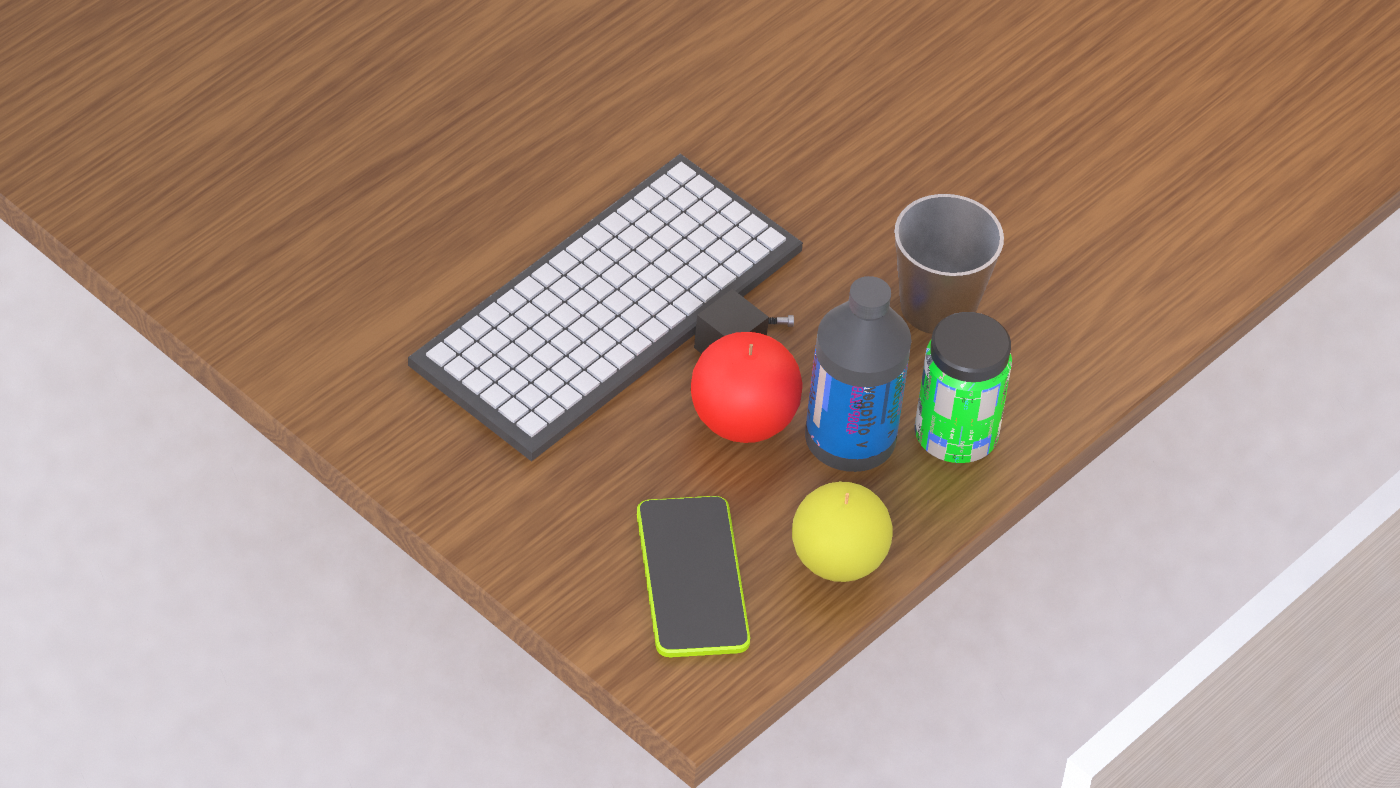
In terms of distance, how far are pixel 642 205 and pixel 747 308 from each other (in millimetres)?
147

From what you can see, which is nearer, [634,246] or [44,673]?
[634,246]

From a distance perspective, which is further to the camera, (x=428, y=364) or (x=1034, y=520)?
(x=1034, y=520)

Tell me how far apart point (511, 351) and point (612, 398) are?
0.276 ft

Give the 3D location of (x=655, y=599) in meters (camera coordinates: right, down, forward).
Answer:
(-0.032, 0.149, 3.407)

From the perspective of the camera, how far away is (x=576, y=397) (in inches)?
138.32

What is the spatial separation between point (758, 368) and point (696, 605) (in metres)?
0.188

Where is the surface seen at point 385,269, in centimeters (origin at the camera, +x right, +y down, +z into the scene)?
(-24.1, -9.6, 360.5)

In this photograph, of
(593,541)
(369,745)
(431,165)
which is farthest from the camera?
(369,745)

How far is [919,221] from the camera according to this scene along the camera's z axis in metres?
3.586

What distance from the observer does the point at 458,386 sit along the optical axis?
3.517 metres

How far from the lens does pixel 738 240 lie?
142.70 inches

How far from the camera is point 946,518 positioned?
348.3cm

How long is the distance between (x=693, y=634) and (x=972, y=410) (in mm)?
272

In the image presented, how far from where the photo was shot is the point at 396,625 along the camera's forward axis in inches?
164.04

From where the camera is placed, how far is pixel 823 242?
3652 mm

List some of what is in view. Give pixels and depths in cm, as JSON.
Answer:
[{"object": "phone", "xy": [693, 576], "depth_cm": 342.3}, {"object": "jar", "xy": [963, 387], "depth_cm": 344.6}]

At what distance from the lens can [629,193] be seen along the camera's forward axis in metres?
3.653
